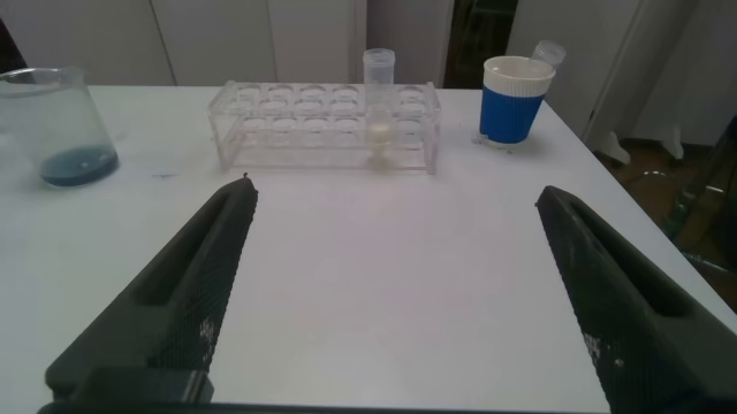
The true width of the blue cup is 63 millimeters.
The estimated length of the blue cup is 104 millimeters.
By my estimate, the blue cup is 435 millimeters from the camera.
